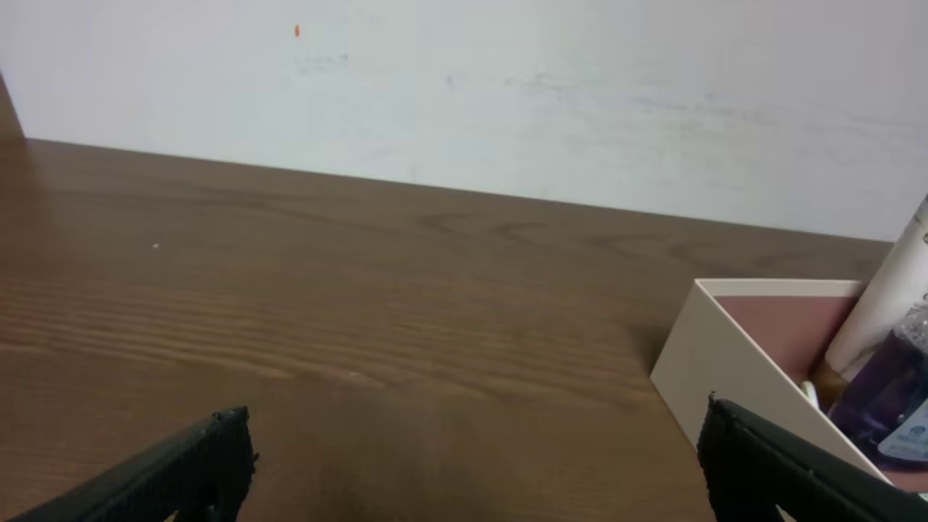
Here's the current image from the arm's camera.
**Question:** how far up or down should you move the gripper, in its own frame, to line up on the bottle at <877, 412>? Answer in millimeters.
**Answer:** down 140 mm

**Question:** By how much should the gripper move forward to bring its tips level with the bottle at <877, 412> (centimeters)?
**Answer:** approximately 15.0 cm

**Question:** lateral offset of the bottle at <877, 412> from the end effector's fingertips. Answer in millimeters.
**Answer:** right 257 mm

